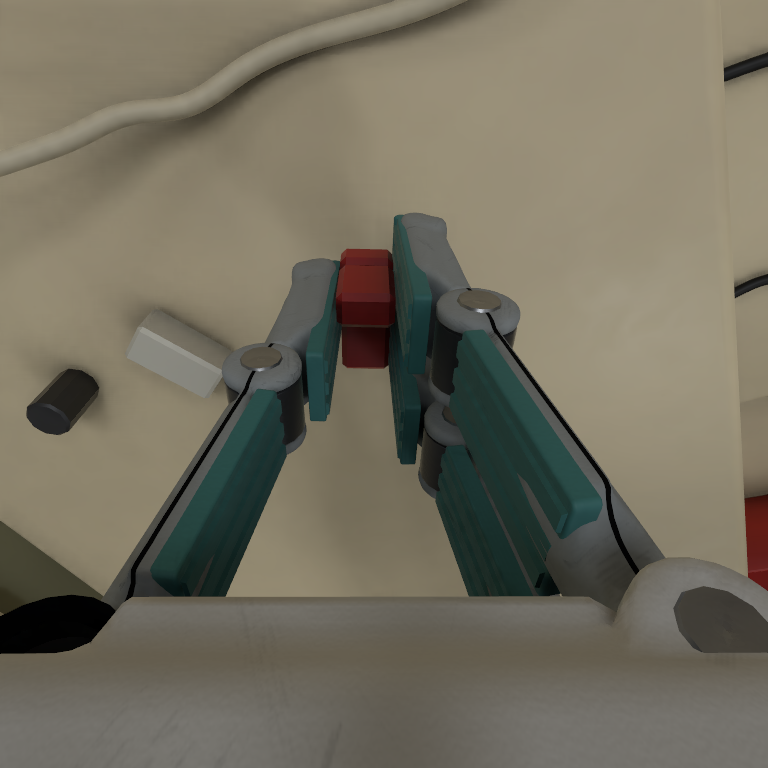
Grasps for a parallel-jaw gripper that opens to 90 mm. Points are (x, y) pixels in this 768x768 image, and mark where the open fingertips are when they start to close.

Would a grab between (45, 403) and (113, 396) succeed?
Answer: Yes

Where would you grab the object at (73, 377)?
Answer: [[29, 361], [115, 417]]

